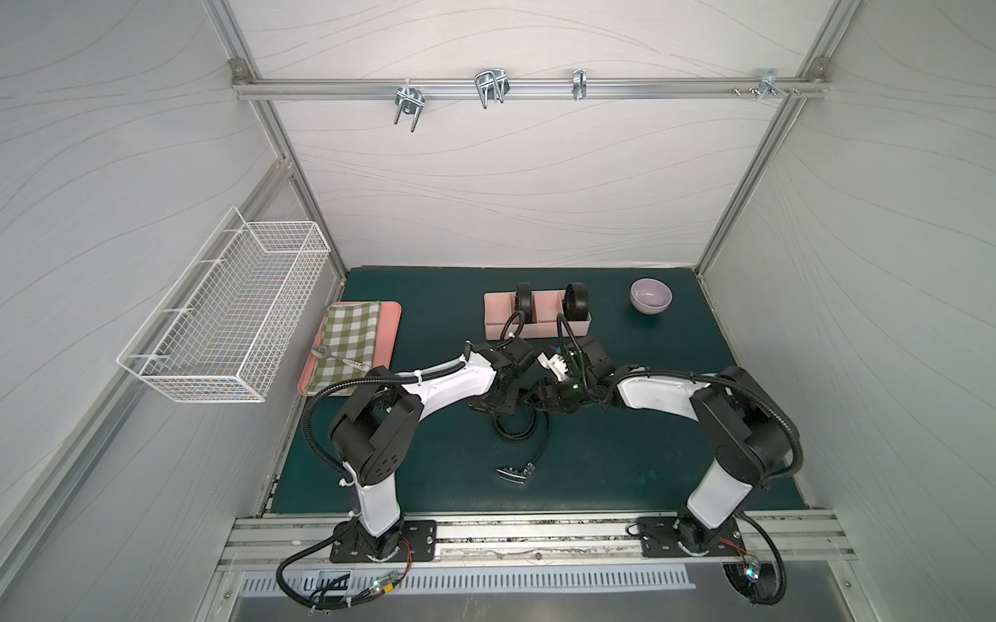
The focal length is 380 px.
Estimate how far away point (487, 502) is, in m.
0.80
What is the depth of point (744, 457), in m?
0.47
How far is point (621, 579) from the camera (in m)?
0.72
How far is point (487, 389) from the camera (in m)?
0.65
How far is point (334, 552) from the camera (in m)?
0.73
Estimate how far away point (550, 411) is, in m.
0.89
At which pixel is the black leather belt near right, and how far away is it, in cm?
(523, 301), 98.5 cm
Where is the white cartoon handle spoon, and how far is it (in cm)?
(320, 351), 100.1 cm
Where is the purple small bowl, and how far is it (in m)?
(648, 296), 1.138 m
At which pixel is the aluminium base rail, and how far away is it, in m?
(269, 540), 0.761 m
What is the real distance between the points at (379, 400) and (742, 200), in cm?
106.2
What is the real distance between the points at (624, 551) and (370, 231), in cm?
103.4
